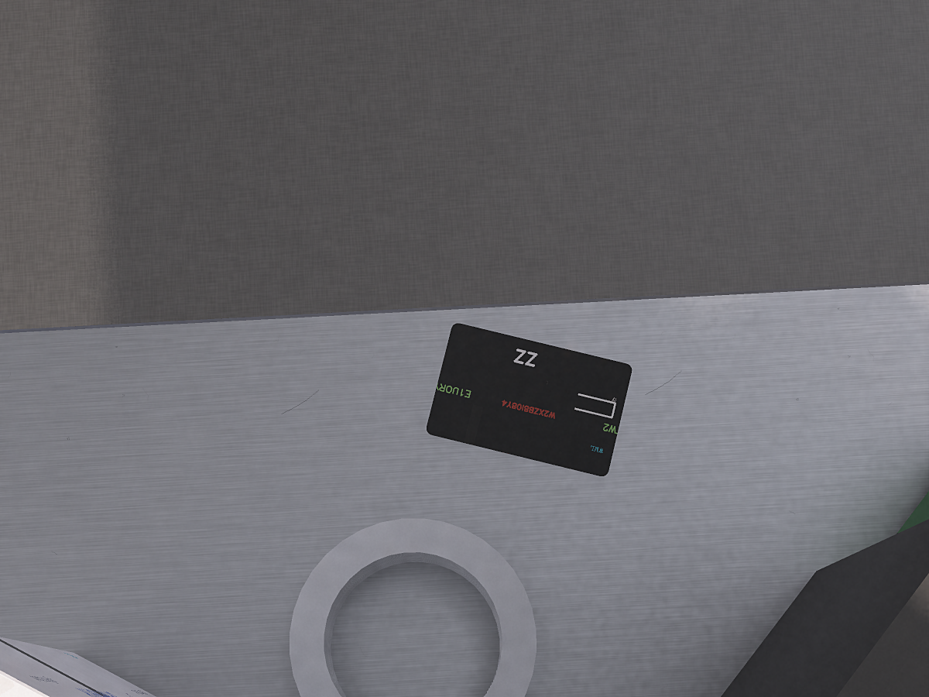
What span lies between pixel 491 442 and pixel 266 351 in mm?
113

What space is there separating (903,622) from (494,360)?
0.341m

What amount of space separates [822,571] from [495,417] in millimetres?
163

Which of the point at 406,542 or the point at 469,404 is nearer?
the point at 406,542

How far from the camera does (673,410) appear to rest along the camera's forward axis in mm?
882

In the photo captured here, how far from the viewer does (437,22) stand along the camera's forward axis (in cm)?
187.1

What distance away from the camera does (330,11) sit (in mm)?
1873

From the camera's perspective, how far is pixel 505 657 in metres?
0.812

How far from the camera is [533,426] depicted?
88.0 centimetres

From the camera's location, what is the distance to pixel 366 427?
880 mm

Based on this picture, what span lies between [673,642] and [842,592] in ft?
0.482

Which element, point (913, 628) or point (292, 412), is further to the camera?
point (292, 412)

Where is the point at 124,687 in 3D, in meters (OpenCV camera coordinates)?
(-0.143, 0.143, 0.805)

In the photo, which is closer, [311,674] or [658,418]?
[311,674]

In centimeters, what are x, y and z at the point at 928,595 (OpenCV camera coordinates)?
(14.0, 7.4, 57.7)

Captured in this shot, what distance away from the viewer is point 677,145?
184.7 cm

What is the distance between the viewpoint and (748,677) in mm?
814
